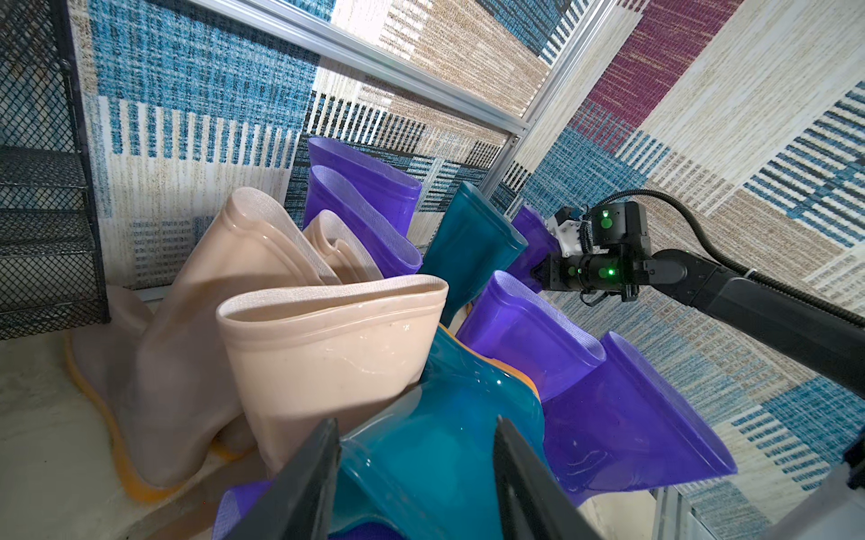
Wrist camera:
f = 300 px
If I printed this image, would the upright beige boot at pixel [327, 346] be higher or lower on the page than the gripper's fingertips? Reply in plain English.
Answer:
In the image, the upright beige boot at pixel [327, 346] appears higher than the gripper's fingertips.
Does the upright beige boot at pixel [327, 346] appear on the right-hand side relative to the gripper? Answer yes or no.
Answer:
No
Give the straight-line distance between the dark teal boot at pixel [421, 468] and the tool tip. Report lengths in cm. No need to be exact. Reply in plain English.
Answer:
Close to 10 cm.
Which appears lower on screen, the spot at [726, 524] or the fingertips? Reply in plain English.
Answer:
The spot at [726, 524] is lower in the picture.
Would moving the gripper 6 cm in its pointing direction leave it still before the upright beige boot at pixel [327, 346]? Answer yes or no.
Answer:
Yes
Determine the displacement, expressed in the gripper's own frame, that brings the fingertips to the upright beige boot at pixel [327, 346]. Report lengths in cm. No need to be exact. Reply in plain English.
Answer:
Shift 6 cm left, 5 cm down and 9 cm forward.
